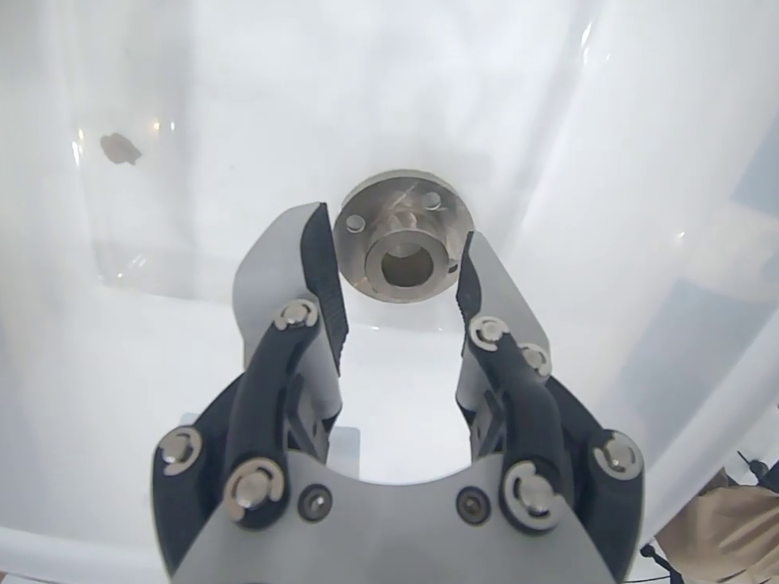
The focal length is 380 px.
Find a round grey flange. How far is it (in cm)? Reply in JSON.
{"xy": [401, 229], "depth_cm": 11.6}
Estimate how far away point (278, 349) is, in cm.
8.5
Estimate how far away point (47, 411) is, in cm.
19.1
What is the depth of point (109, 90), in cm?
11.8
